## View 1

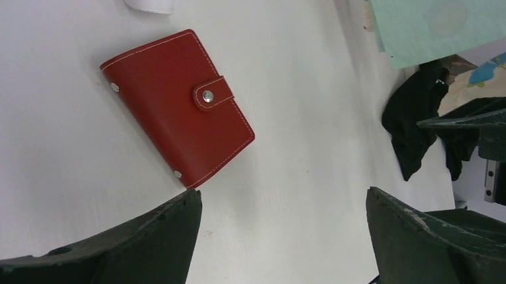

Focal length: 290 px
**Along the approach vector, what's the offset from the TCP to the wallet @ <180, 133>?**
roughly 0.068 m

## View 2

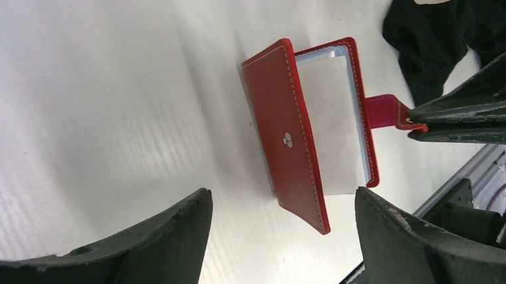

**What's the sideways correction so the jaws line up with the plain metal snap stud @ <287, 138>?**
0.003 m to the right

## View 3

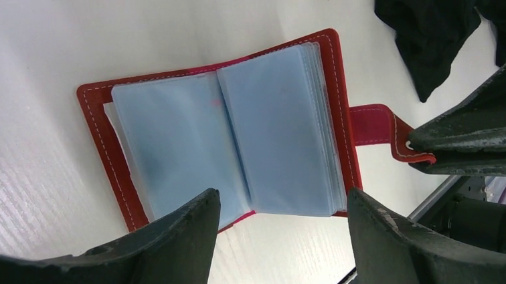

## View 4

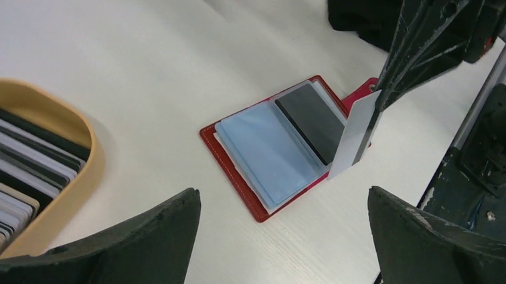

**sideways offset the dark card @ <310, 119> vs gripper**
0.027 m to the right

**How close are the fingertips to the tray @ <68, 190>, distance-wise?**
roughly 0.150 m

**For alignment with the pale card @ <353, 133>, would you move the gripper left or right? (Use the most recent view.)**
right

